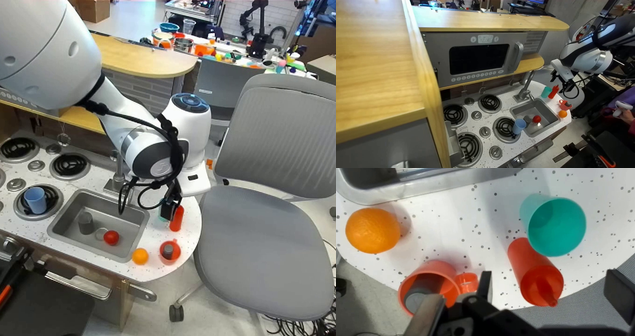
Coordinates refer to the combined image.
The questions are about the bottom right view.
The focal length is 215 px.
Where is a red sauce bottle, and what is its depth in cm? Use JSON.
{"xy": [531, 271], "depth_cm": 16.2}
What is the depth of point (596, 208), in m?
0.227
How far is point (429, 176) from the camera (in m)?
0.198
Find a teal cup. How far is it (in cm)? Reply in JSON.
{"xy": [557, 227], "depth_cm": 18.7}
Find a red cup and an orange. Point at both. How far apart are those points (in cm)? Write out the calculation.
Red cup: pixel (433, 265), depth ≈ 21.5 cm
Orange: pixel (372, 230), depth ≈ 17.8 cm
Gap in the image plane ≈ 4.8 cm
Depth gap = 21.5 - 17.8 = 3.7 cm
Straight-line distance = √(gap in the image plane² + depth gap²) = √(4.8² + 3.7²) = 6.1 cm
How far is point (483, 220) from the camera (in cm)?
22.0
